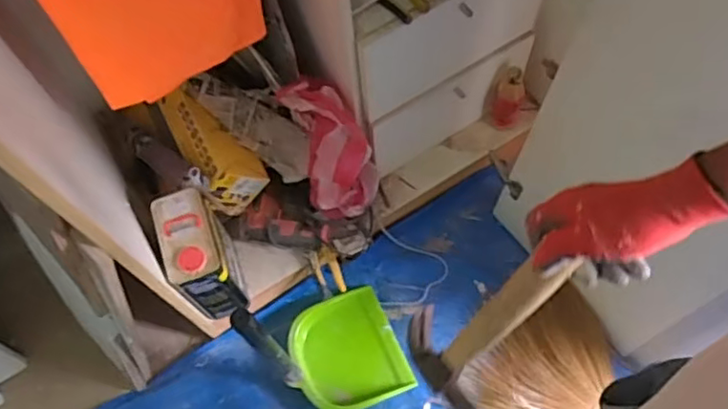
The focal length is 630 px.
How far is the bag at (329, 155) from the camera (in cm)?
116.6
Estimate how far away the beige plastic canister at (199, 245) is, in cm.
116.0
